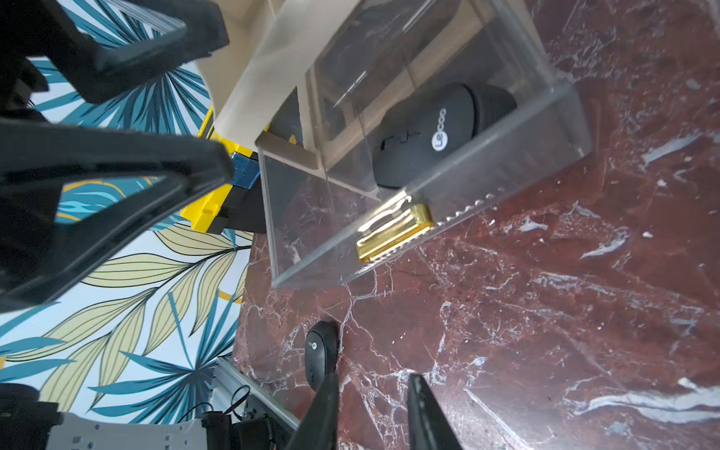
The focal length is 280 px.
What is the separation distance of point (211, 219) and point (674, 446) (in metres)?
0.670

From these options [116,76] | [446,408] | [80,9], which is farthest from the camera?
[80,9]

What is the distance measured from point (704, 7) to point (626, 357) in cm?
27.0

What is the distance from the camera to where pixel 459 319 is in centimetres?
31.9

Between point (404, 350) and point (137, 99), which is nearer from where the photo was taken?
point (404, 350)

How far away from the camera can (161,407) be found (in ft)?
2.246

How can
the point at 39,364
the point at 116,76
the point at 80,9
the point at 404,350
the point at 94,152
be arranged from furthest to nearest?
the point at 80,9, the point at 39,364, the point at 404,350, the point at 116,76, the point at 94,152

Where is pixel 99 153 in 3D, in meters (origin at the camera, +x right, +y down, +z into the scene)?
(-0.065, -0.017, 0.074)

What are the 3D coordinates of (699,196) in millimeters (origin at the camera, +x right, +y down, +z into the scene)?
(255, -20, 204)

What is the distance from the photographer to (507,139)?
10.3cm

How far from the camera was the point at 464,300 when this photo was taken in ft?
1.046

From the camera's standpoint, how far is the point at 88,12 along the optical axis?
615 mm

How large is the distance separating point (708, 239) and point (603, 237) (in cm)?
5.9

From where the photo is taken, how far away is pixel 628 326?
21.9 cm

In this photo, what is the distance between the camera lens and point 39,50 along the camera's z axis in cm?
12.4

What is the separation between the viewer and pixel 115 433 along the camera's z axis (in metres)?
0.322

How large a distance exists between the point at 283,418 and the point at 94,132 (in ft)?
1.836

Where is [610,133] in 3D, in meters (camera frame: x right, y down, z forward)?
(0.228, -0.077, 0.250)

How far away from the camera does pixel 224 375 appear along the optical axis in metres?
0.717

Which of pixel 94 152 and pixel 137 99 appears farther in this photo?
pixel 137 99

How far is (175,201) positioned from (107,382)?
2.516ft

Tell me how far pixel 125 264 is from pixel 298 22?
0.699 m

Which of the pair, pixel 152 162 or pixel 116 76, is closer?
pixel 152 162
